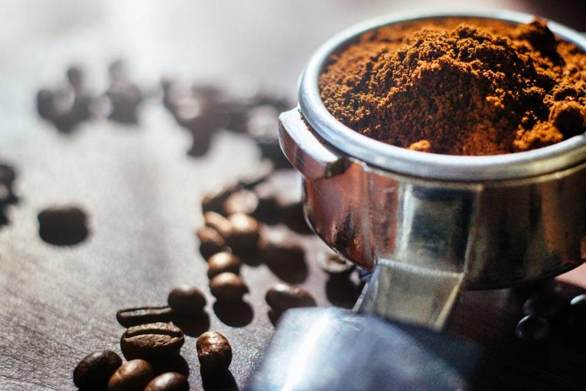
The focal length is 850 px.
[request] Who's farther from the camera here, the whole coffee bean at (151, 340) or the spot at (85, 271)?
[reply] spot at (85, 271)
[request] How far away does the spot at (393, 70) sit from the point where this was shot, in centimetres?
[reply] 14.1
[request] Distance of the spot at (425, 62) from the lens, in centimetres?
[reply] 13.7
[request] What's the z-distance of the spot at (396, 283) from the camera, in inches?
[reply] 5.2
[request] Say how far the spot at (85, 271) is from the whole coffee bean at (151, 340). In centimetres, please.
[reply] 3.1
